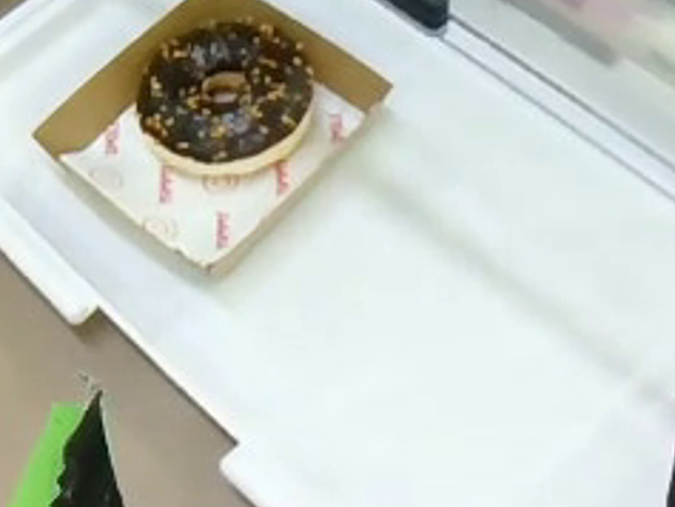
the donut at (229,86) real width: 9.2cm
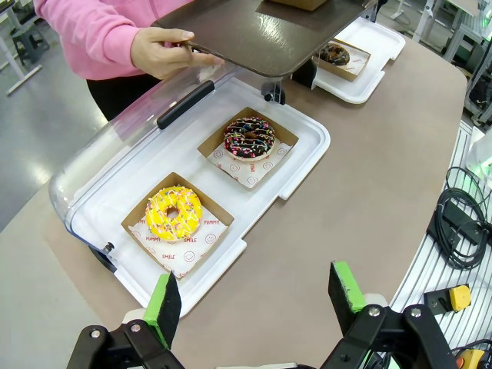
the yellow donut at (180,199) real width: 9.3cm
